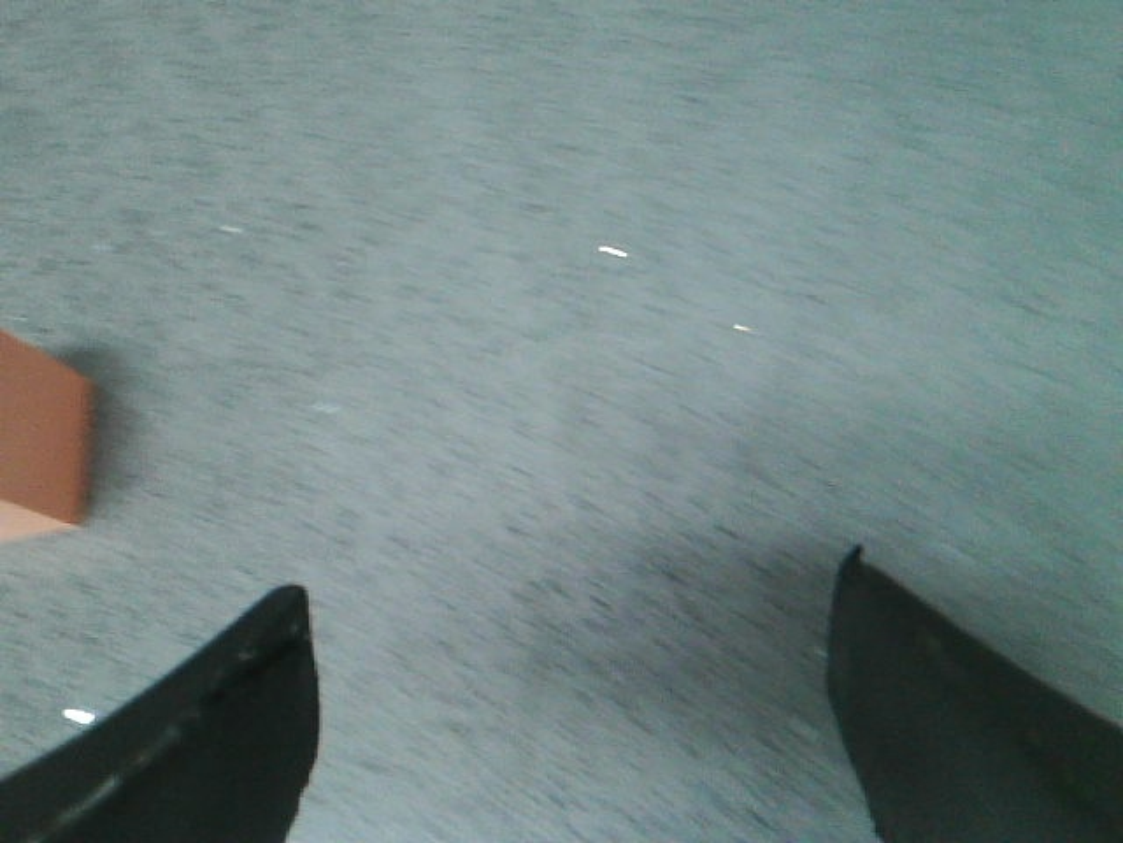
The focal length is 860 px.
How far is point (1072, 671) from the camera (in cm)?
27.6
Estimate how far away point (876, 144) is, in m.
0.353
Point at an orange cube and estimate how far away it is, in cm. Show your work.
Location: (39, 446)
Endpoints: (48, 353), (48, 533)
Apparent size = 533 - 353 = 180 px
Real size ≈ 6.5 cm
Distance = focal length × real size / apparent size = 860 × 6.5 / 180 = 31.1 cm
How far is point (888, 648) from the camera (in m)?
0.096
